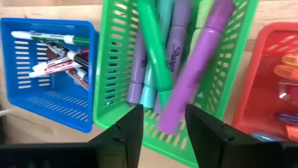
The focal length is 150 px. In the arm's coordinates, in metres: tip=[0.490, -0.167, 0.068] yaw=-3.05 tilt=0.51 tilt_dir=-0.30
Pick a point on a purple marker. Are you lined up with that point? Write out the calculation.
Purple marker: at (191, 79)
Spot straight below the gripper: (175, 101)
Offset right in the picture ≈ 0.011 m
Offset up in the picture ≈ 0.019 m
Picture right, in the arm's axes = (cos(yaw), sin(yaw)) = (cos(-3.05), sin(-3.05)) = (-0.996, -0.091)
Picture up, in the arm's axes = (-sin(yaw), cos(yaw)) = (0.091, -0.996)
Move = offset right · picture right + offset up · picture up = 0.011 · (-0.996, -0.091) + 0.019 · (0.091, -0.996) = (-0.009, -0.020) m
Target = tip + move = (0.490, -0.167) + (-0.009, -0.020) = (0.481, -0.187) m
Distance to move = √((-0.009)² + (-0.020)²) = 0.022 m
Lined up (within 0.02 m)? 0.022 ≥ 0.02, so no
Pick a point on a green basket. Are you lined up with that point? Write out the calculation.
Green basket: at (117, 70)
Spot straight below the gripper: (175, 101)
Offset right in the picture ≈ -0.067 m
Offset up in the picture ≈ 0.023 m
Picture right, in the arm's axes = (cos(yaw), sin(yaw)) = (cos(-3.05), sin(-3.05)) = (-0.996, -0.091)
Picture up, in the arm's axes = (-sin(yaw), cos(yaw)) = (0.091, -0.996)
Move = offset right · picture right + offset up · picture up = -0.067 · (-0.996, -0.091) + 0.023 · (0.091, -0.996) = (0.069, -0.017) m
Target = tip + move = (0.490, -0.167) + (0.069, -0.017) = (0.559, -0.184) m
Distance to move = √(0.069² + (-0.017)²) = 0.071 m
Lined up (within 0.02 m)? 0.071 ≥ 0.02, so no
